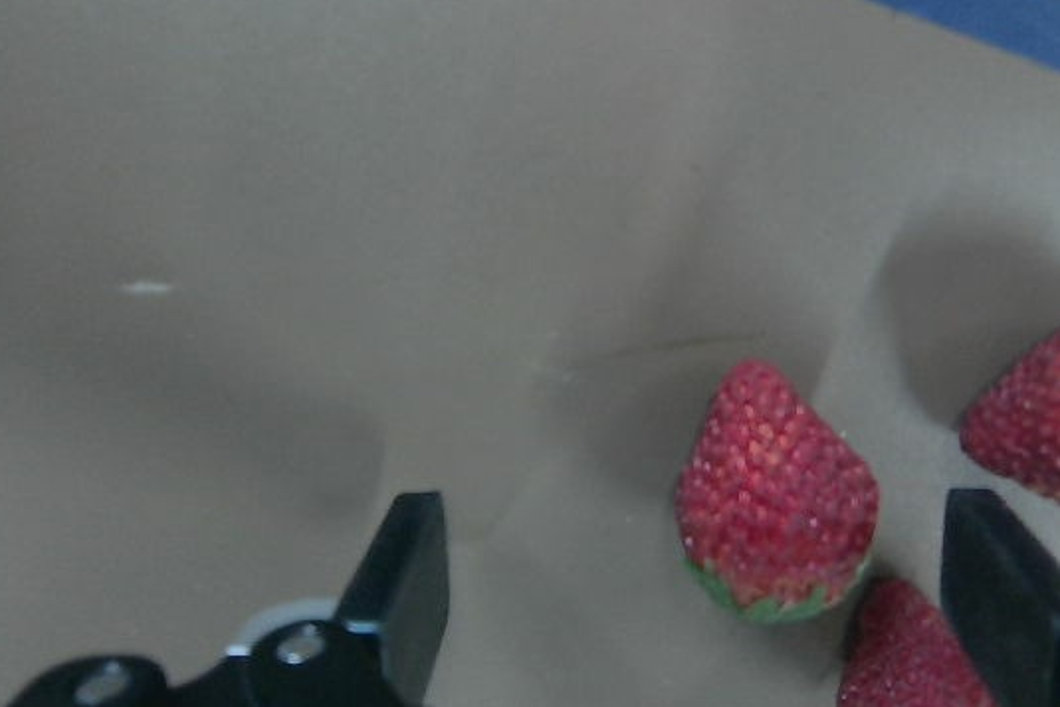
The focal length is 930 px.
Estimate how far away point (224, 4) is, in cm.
11.7
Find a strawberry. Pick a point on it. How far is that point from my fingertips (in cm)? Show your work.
Where the fingertips would meet: pixel (692, 524), depth ≈ 15.9 cm
Strawberry: pixel (775, 496), depth ≈ 13.5 cm
Ahead = object depth - fingertip depth = 13.5 - 15.9 = -2.4 cm
Right of the fingertips ≈ 1.0 cm
Down from the fingertips ≈ -1.0 cm
Distance = √(ahead² + right² + down²) = √((-2.4)² + 1.0² + (-1.0)²) = 2.8 cm
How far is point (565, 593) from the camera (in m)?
0.165
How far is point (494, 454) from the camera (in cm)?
15.1
